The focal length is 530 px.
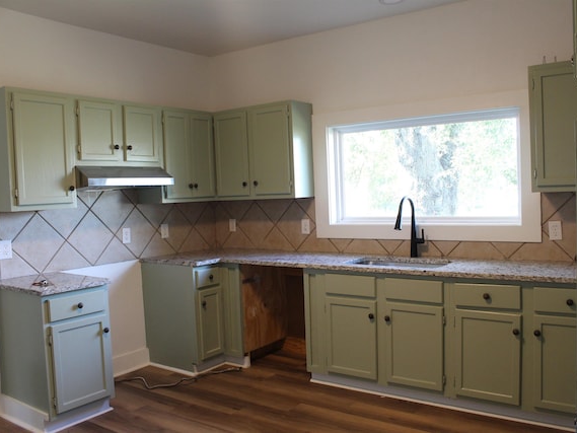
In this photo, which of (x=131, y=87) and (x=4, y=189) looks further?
(x=131, y=87)

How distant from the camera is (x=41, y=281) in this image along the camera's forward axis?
10.6ft

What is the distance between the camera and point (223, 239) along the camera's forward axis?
480 cm

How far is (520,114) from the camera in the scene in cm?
325

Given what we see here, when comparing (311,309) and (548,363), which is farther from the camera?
(311,309)

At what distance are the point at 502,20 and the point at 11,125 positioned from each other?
303 cm

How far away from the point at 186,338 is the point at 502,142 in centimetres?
258

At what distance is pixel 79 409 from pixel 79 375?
0.71 feet

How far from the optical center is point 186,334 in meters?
3.89

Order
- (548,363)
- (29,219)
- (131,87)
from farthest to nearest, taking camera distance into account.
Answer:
(131,87), (29,219), (548,363)

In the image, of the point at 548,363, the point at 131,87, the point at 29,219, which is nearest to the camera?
the point at 548,363

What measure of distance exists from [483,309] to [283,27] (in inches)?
96.5

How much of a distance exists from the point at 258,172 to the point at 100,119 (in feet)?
3.96

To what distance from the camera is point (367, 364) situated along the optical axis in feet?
11.0

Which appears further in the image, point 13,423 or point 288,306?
point 288,306

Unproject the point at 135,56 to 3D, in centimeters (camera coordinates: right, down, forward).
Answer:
(-119, -125, 416)

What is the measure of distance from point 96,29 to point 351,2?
1.84 meters

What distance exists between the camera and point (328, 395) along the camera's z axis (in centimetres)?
338

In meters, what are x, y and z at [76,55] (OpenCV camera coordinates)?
(-1.49, -1.13, 3.76)

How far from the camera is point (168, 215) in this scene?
4.39 m

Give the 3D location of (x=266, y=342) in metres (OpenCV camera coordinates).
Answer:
(-0.17, 0.98, 4.15)

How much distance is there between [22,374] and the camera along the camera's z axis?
125 inches

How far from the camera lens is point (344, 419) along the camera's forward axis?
3.03 meters
